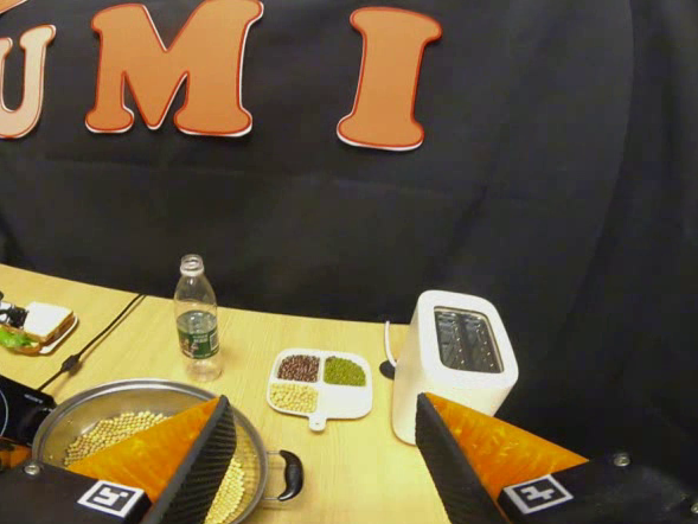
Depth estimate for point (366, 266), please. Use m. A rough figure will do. 0.83
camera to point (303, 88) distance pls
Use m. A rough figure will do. 0.63
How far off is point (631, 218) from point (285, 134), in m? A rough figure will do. 0.73
